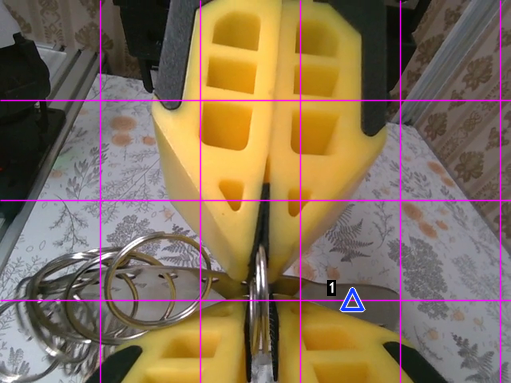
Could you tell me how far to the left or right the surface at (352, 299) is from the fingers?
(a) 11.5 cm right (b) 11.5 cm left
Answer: a
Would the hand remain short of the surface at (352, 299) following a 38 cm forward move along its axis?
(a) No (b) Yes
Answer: a
